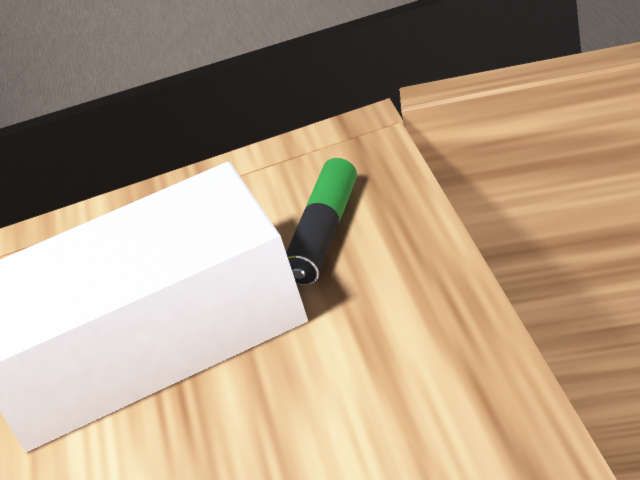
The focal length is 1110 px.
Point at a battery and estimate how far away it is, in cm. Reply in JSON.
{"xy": [320, 220], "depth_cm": 30.6}
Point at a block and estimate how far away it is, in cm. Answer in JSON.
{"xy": [138, 303], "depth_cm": 26.5}
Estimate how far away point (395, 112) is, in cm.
35.6
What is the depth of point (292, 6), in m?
3.54
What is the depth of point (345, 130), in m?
0.35
